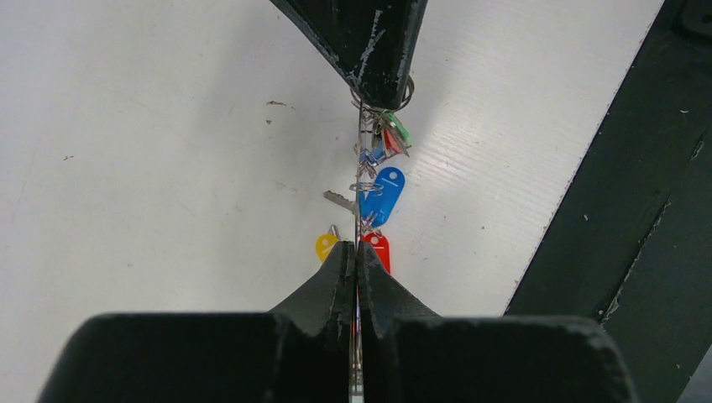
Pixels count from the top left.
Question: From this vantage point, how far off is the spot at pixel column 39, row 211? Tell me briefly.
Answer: 37.2 centimetres.

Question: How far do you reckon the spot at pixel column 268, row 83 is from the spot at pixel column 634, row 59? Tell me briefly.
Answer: About 27.4 centimetres.

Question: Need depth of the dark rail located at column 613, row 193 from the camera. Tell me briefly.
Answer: 25.6 centimetres, roughly.

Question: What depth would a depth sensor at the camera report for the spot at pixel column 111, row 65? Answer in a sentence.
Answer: It's 34.3 centimetres away.

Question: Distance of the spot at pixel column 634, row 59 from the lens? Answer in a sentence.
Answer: It's 24.9 centimetres away.

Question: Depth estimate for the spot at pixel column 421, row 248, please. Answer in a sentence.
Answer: It's about 28.7 centimetres away.

